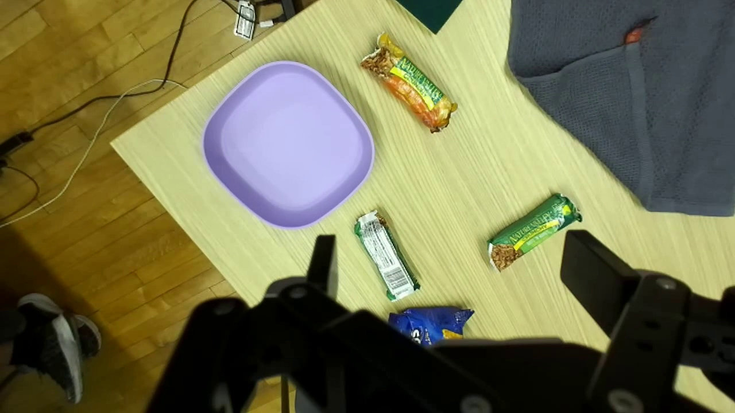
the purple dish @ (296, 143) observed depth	0.525 m
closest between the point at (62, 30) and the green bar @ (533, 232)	the green bar @ (533, 232)
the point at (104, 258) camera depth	1.377 m
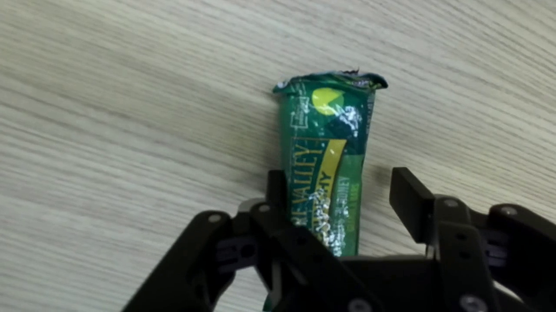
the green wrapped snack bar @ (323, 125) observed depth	0.142 m
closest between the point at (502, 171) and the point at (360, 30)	the point at (360, 30)
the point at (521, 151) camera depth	0.187 m
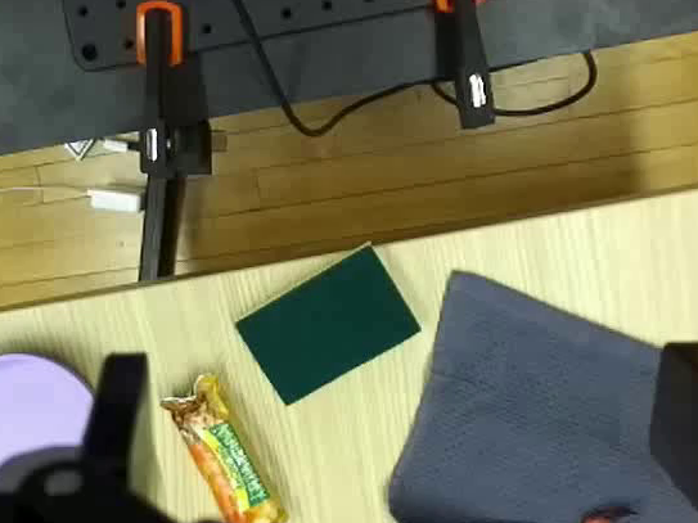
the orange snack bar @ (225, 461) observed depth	0.654 m
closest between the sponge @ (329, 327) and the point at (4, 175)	the sponge @ (329, 327)
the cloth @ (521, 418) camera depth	0.669 m
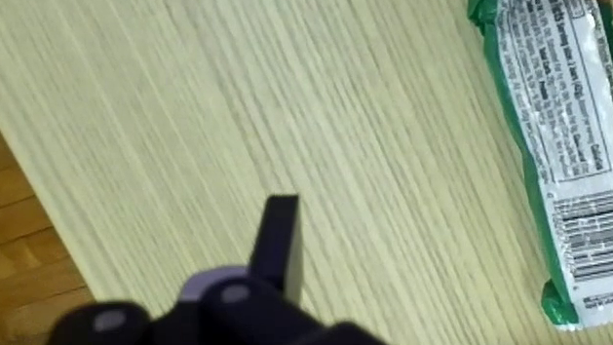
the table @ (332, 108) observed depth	0.266 m
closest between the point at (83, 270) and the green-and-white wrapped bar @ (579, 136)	the green-and-white wrapped bar @ (579, 136)
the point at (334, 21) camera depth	0.255 m
